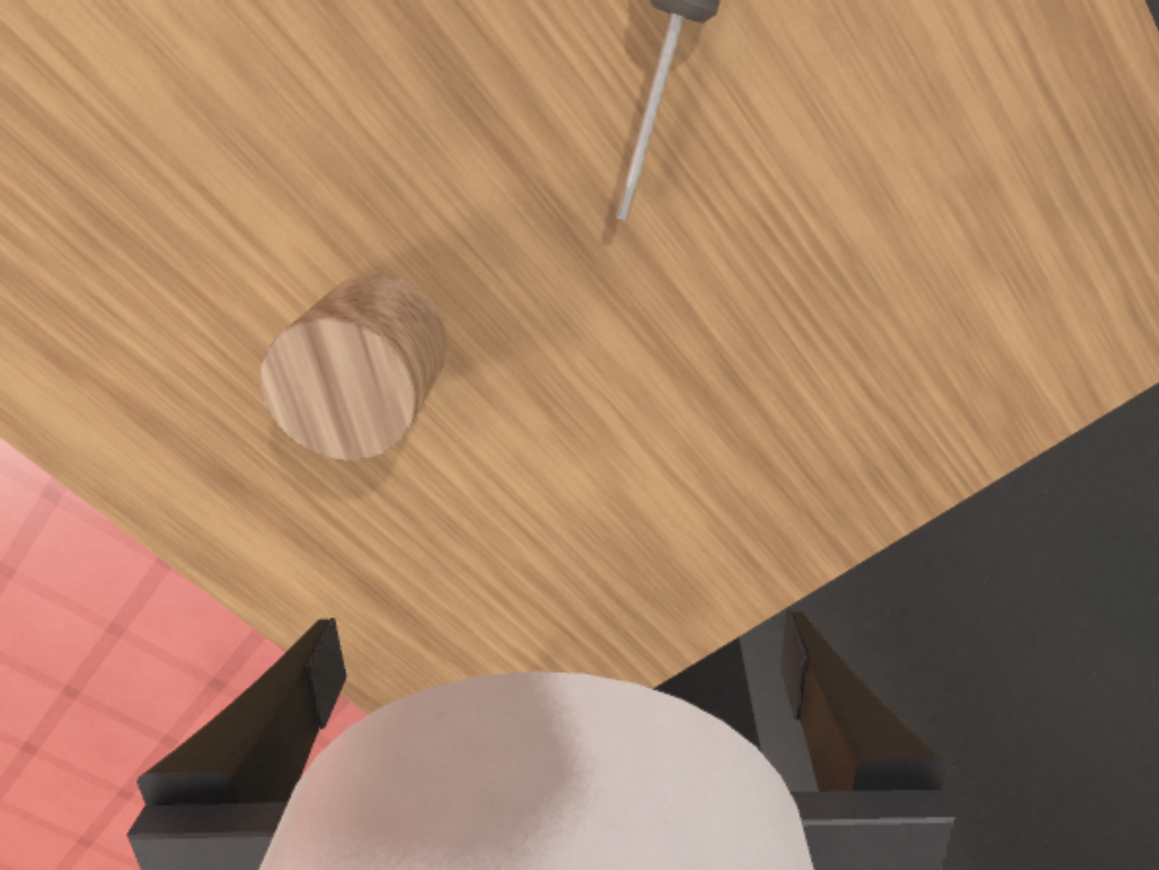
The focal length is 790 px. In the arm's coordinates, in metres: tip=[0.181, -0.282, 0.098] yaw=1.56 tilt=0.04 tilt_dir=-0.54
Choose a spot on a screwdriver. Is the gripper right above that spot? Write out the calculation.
Screwdriver: at (677, 10)
Spot straight below the gripper: (589, 382)
Gap right in the image ≈ 0.027 m
Gap up in the image ≈ 0.116 m
Image right, in the arm's axes = (cos(yaw), sin(yaw)) = (cos(1.56), sin(1.56)) = (0.011, 1.000)
Image up, in the arm's axes = (-sin(yaw), cos(yaw)) = (-1.000, 0.011)
Move = gap right × image right + gap up × image up = 0.027 × (0.011, 1.000) + 0.116 × (-1.000, 0.011) = (-0.116, 0.028) m
New position = tip + move = (0.181, -0.282) + (-0.116, 0.028) = (0.065, -0.254) m
Length of the move = √((-0.116)² + 0.028²) = 0.119 m
Lined up (within 0.02 m)? 0.119 ≥ 0.02, so no
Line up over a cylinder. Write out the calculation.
Cylinder: at (354, 368)
Spot straight below the gripper: (589, 382)
Gap right in the image ≈ -0.066 m
Gap up in the image ≈ 0.025 m
Image right, in the arm's axes = (cos(yaw), sin(yaw)) = (cos(1.56), sin(1.56)) = (0.011, 1.000)
Image up, in the arm's axes = (-sin(yaw), cos(yaw)) = (-1.000, 0.011)
Move = gap right × image right + gap up × image up = -0.066 × (0.011, 1.000) + 0.025 × (-1.000, 0.011) = (-0.026, -0.066) m
New position = tip + move = (0.181, -0.282) + (-0.026, -0.066) = (0.155, -0.348) m
Length of the move = √((-0.026)² + (-0.066)²) = 0.071 m
Already lined up (within 0.02 m)? 0.071 ≥ 0.02, so no
